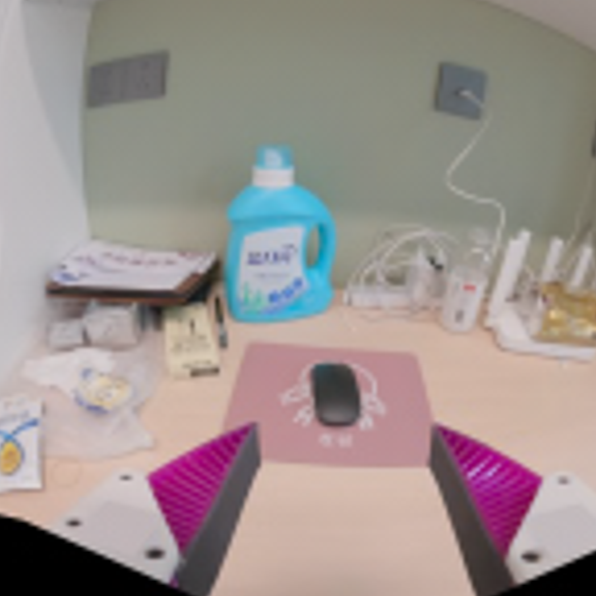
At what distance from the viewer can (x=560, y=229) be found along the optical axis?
0.62m

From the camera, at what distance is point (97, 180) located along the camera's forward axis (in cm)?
61.3

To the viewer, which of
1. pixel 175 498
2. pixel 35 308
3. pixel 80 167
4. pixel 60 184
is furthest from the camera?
pixel 80 167

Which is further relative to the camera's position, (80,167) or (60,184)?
(80,167)

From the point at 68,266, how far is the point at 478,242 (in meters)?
0.70

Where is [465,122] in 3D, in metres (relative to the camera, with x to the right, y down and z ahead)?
(0.287, -0.314, 0.535)

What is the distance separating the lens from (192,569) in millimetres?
68

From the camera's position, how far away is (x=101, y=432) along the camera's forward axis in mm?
364

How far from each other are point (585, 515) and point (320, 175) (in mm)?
612

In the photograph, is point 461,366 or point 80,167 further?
point 80,167

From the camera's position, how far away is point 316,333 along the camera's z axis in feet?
1.93

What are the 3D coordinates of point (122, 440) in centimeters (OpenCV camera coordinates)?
(-21.0, 16.3, 36.2)

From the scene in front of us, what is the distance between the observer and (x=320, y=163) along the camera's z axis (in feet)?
1.95

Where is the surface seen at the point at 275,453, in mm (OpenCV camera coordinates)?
(-29, 174, 383)

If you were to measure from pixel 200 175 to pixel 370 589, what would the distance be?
0.65 meters

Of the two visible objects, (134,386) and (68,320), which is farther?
(68,320)

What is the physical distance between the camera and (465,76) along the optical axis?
0.49m

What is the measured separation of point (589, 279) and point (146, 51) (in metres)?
1.07

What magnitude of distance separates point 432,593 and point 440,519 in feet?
0.29

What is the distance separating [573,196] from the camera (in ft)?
1.89

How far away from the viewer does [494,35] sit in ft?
1.44

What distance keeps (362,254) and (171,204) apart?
376 millimetres

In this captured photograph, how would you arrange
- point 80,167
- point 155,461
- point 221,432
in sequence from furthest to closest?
point 80,167 → point 221,432 → point 155,461
